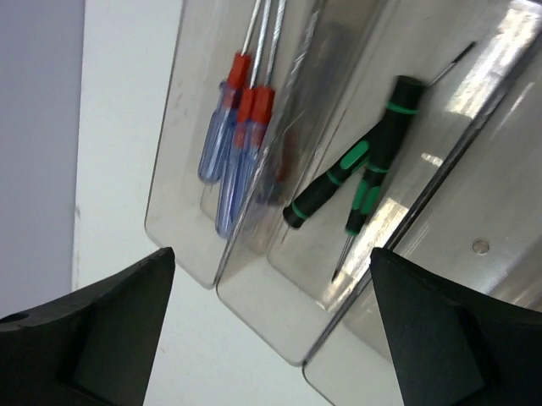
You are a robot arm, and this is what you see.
the point at (518, 17) z distance from camera	5.9 inches.
the point at (18, 49) farther than the point at (229, 116) by	2.4 inches.
depth to the point at (356, 393)	10.4 inches.
